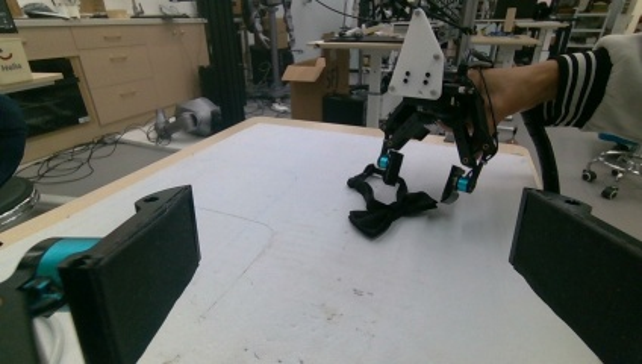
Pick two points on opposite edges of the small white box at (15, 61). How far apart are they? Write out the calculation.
Actual span ≈ 15.8 cm
Edges: (15, 38), (15, 82)
Apparent span = 82 − 38 = 44 px
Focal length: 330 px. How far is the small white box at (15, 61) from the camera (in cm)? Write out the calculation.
Distance = focal length × actual span / apparent span = 330 × 15.8 / 44 = 118.5 cm
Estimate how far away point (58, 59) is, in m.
2.256
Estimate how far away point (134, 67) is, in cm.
274.3
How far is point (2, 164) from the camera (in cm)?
16.2
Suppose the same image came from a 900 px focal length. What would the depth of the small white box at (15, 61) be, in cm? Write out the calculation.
Distance = focal length × actual span / apparent span = 900 × 15.8 / 44 = 323.2 cm
